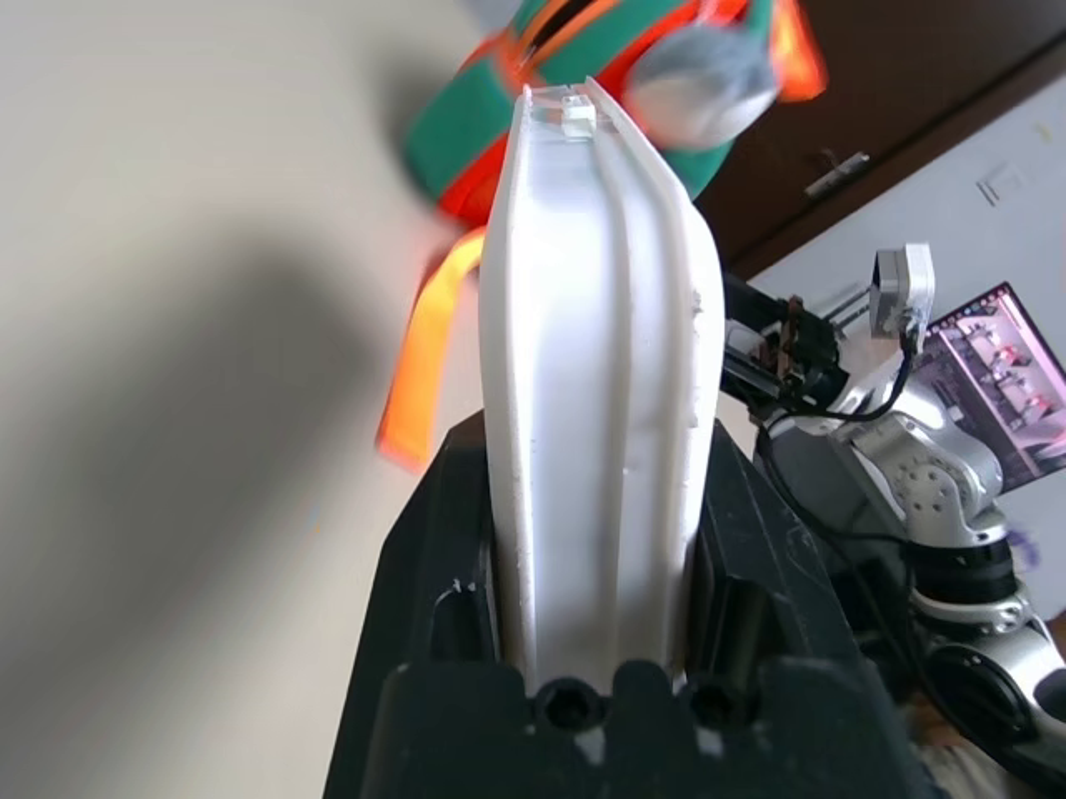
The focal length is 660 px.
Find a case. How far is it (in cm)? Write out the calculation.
Position in the image: (592, 383)
Edge pixels: (483, 385), (717, 385)
Size in the image = 717 - 483 = 234 px
True size ≈ 2.8 cm
Depth = focal length × true size / size in the image = 660 × 2.8 / 234 = 7.9 cm
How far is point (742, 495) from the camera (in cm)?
9.2
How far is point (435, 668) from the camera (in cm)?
6.5
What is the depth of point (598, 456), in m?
0.08
